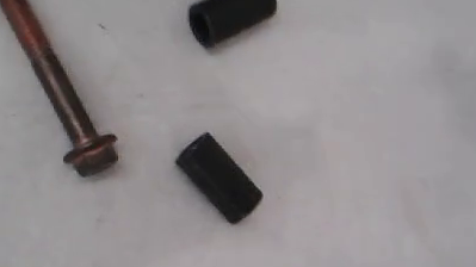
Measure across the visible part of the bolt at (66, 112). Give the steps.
Physical size ≈ 6.4 cm
Opposite edges: (8, 21), (103, 169)
Size in the image = √((103 − 8)² + (169 − 21)²) = 176 px
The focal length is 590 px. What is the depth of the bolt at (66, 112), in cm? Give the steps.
Distance = focal length × physical size ÷ size in the image = 590 × 6.4 ÷ 176 = 21.5 cm
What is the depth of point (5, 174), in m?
0.216
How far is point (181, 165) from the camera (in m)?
0.230
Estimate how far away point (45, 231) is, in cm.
21.9
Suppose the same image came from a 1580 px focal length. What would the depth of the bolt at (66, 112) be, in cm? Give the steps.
Distance = focal length × physical size ÷ size in the image = 1580 × 6.4 ÷ 176 = 57.5 cm
